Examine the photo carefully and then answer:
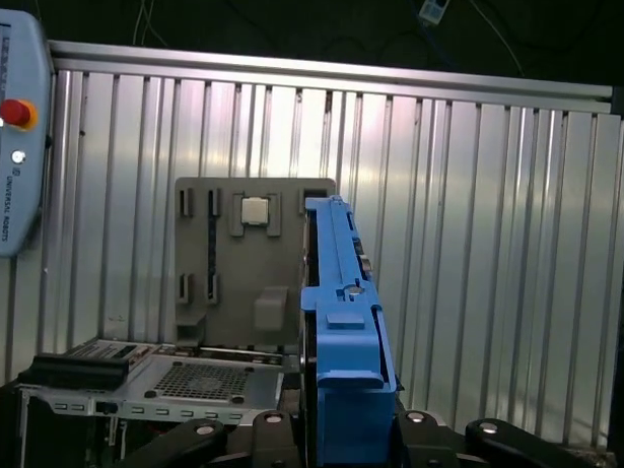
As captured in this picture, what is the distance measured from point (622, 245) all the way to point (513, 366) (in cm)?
22.3

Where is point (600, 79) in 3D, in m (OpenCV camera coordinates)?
(1.007, -0.539, 1.395)

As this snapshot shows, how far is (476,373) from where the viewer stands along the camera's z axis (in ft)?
1.779

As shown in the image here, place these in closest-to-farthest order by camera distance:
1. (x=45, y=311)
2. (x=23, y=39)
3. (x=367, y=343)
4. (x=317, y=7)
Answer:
1. (x=367, y=343)
2. (x=23, y=39)
3. (x=45, y=311)
4. (x=317, y=7)

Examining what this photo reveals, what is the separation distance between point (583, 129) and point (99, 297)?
2.255ft

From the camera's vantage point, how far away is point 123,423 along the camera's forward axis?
451mm

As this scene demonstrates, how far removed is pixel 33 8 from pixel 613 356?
5.931 ft

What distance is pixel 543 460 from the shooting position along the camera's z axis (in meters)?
0.095

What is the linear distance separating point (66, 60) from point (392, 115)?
0.433 meters

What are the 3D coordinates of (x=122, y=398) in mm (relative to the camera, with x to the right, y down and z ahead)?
(-172, 149, 360)

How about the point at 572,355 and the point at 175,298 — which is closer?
the point at 175,298

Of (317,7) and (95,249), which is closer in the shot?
(95,249)

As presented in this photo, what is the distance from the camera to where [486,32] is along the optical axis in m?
1.380

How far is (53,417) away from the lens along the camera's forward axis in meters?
0.410

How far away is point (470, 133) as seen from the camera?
537mm

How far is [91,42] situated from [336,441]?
1.594 metres

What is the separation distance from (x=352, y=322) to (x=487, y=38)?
1568 millimetres

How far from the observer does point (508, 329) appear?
543mm

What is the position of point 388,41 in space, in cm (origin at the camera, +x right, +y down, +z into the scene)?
(25.9, -65.7, 136.7)

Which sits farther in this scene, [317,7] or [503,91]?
[317,7]

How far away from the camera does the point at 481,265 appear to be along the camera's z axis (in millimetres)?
540

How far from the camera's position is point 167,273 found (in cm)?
52.9

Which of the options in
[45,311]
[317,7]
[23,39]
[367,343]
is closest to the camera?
[367,343]
